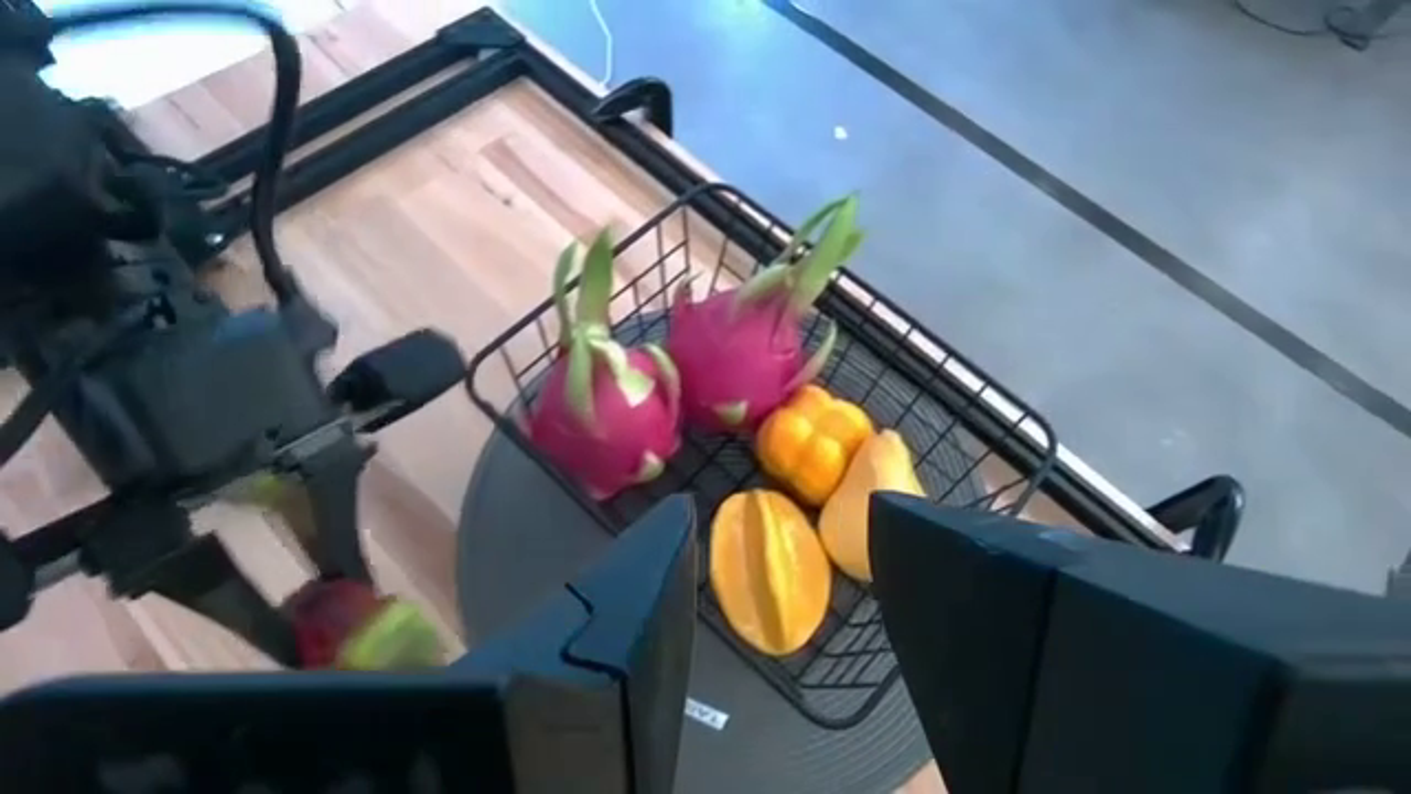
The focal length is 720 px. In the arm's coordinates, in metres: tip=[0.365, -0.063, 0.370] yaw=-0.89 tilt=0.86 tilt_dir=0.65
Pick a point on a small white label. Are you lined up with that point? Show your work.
Small white label: pixel (713, 717)
Going straight down, the gripper lands at: (713, 720)
Gap right in the picture ≈ 0.000 m
Gap up in the picture ≈ 0.001 m
Picture right, in the arm's axes = (cos(yaw), sin(yaw)) = (cos(-0.89), sin(-0.89)) = (0.629, -0.777)
Picture up, in the arm's axes = (-sin(yaw), cos(yaw)) = (0.777, 0.629)
Move = gap right · picture right + gap up · picture up = 0.000 · (0.629, -0.777) + 0.001 · (0.777, 0.629) = (0.001, 0.001) m
Goal = tip + move = (0.365, -0.063) + (0.001, 0.001) = (0.366, -0.062) m
Distance to move = √(0.001² + 0.001²) = 0.001 m
Lined up (within 0.02 m)? 0.001 < 0.02, so yes
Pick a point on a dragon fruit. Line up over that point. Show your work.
Dragon fruit: pixel (605, 417)
Going straight down, the gripper lands at: (713, 720)
Gap right in the picture ≈ -0.067 m
Gap up in the picture ≈ 0.149 m
Picture right, in the arm's axes = (cos(yaw), sin(yaw)) = (cos(-0.89), sin(-0.89)) = (0.629, -0.777)
Picture up, in the arm's axes = (-sin(yaw), cos(yaw)) = (0.777, 0.629)
Move = gap right · picture right + gap up · picture up = -0.067 · (0.629, -0.777) + 0.149 · (0.777, 0.629) = (0.074, 0.146) m
Goal = tip + move = (0.365, -0.063) + (0.074, 0.146) = (0.439, 0.083) m
Distance to move = √(0.074² + 0.146²) = 0.164 m
Lined up already (within 0.02 m)? 0.164 ≥ 0.02, so no
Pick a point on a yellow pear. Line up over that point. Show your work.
Yellow pear: pixel (878, 470)
Going straight down, the gripper lands at: (713, 720)
Gap right in the picture ≈ 0.098 m
Gap up in the picture ≈ 0.137 m
Picture right, in the arm's axes = (cos(yaw), sin(yaw)) = (cos(-0.89), sin(-0.89)) = (0.629, -0.777)
Picture up, in the arm's axes = (-sin(yaw), cos(yaw)) = (0.777, 0.629)
Move = gap right · picture right + gap up · picture up = 0.098 · (0.629, -0.777) + 0.137 · (0.777, 0.629) = (0.168, 0.010) m
Goal = tip + move = (0.365, -0.063) + (0.168, 0.010) = (0.533, -0.053) m
Distance to move = √(0.168² + 0.010²) = 0.168 m
Lined up already (within 0.02 m)? 0.168 ≥ 0.02, so no
